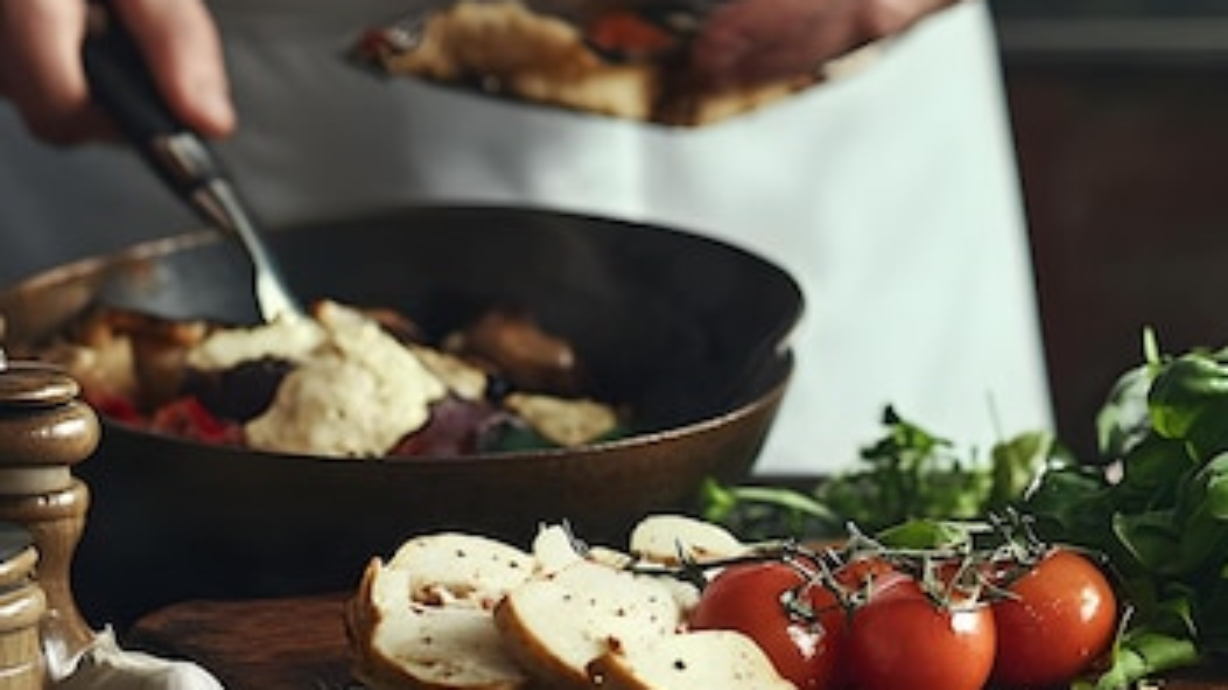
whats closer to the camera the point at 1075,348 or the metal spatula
The metal spatula

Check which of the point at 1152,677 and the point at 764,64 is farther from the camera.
The point at 764,64

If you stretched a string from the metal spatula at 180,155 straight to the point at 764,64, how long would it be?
0.7 ft

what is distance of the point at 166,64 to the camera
6.1 ft

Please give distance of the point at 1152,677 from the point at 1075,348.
3.6 ft

